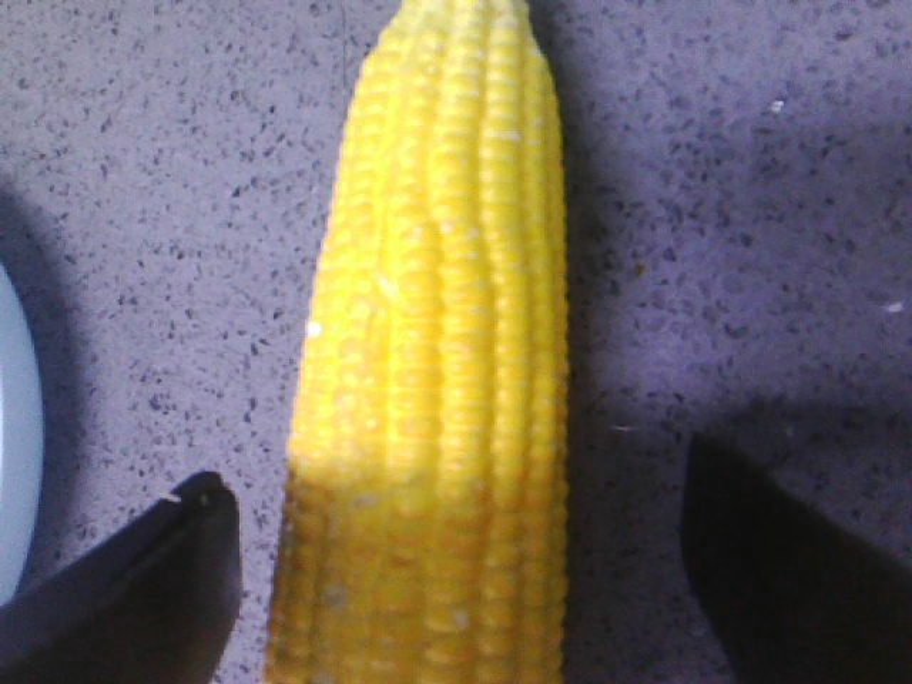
How far must the fingertips go to be at the corn at (419, 573)?
0.015m

Is the target, the plate at (20, 509), left or right of where the fingers are?
Left

What is the remaining forward travel for the fingers to reach the plate at (20, 509)?
0.052m

